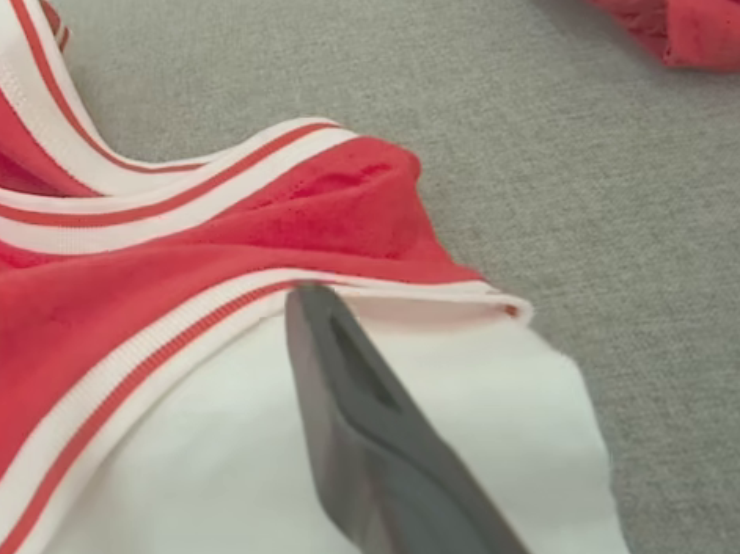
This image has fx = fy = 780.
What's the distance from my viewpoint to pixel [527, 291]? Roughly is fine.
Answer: 186 mm.
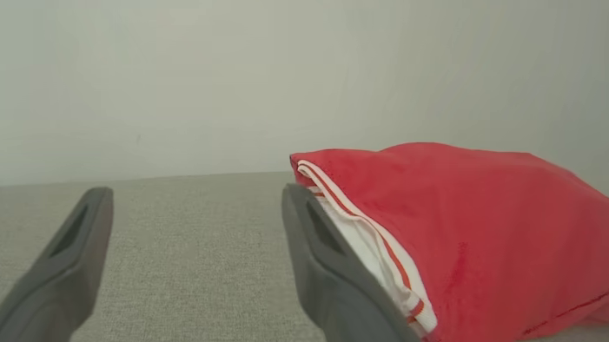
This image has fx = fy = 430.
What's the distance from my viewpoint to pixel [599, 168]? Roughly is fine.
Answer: 748 mm.
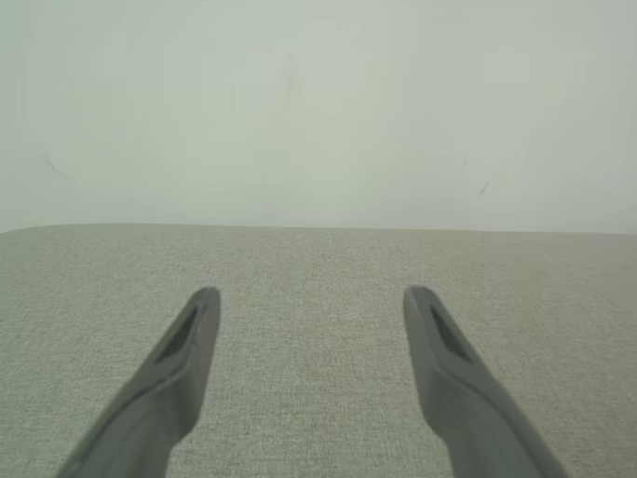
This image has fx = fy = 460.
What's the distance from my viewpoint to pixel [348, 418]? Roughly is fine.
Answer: 232 mm.
